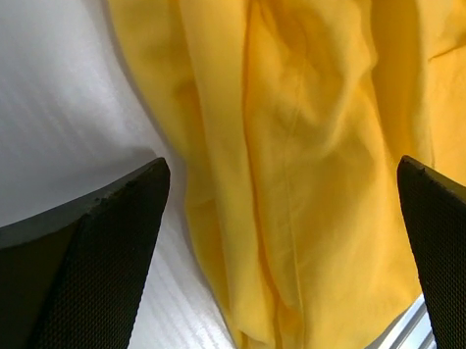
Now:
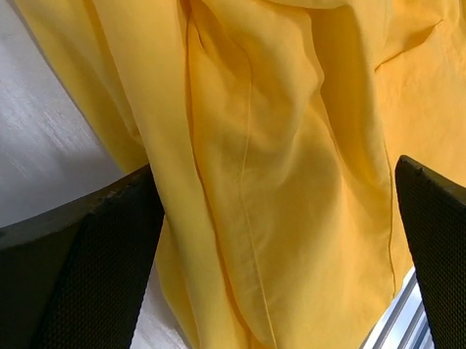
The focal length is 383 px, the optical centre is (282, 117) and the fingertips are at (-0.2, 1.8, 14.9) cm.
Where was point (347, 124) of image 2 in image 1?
[395, 107]
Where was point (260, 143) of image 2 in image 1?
[308, 115]
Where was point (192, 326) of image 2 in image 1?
[225, 282]
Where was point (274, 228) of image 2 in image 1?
[311, 198]
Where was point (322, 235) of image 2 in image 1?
[357, 213]
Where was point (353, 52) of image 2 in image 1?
[407, 38]
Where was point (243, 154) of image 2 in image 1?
[291, 124]
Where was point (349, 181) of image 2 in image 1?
[390, 166]
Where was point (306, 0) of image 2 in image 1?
out of view
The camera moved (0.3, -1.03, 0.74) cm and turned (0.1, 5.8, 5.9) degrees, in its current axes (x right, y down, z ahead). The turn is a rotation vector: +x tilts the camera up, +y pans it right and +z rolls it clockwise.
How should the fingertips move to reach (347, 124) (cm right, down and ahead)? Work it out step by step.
Match in image 1: (395, 107)
Lens distortion: small
Without the rotation = (395, 107) rotated by (-0.1, -5.8, -5.9) degrees = (352, 99)
Shift in y = 99 - 124 = -25 px
Pixels from centre = 99 - 117 = -18 px
Depth = (focal length * move down - pixels from centre * move ahead) / shift = (383 * (-1.03) - (-18) * 0.74) / (-25) = (-394.49 - (-13.32)) / (-25) = -381.17 / (-25) = 15.2 cm
Right of the camera = (x - centre x) * depth / focal length = (347 - 282) * 15.2 / 383 = 2.6 cm
Down from the camera = (y - centre y) * depth / focal length = (124 - 117) * 15.2 / 383 = 0.3 cm
Offset = (right, down, depth) - fingertips = (2.6, 0.3, 15.2) - (-0.2, 1.8, 14.9) = (2.8, -1.5, 0.3) cm
Would closing now pinch that exact spot? maybe
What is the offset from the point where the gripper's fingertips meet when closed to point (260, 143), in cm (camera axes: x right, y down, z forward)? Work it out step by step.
Match in image 1: (308, 115)
Lens distortion: small
Without the rotation = (308, 115) rotated by (-0.1, -5.8, -5.9) degrees = (269, 115)
Shift in y = 115 - 143 = -28 px
Pixels from centre = 115 - 117 = -2 px
Depth = (focal length * move down - pixels from centre * move ahead) / shift = (383 * (-1.03) - (-2) * 0.74) / (-28) = (-394.49 - (-1.48)) / (-28) = -393.01 / (-28) = 14.0 cm
Right of the camera = (x - centre x) * depth / focal length = (260 - 282) * 14.0 / 383 = -0.8 cm
Down from the camera = (y - centre y) * depth / focal length = (143 - 117) * 14.0 / 383 = 1.0 cm
Offset = (right, down, depth) - fingertips = (-0.8, 1.0, 14.0) - (-0.2, 1.8, 14.9) = (-0.6, -0.8, -0.9) cm
Would closing now pinch that exact spot? maybe
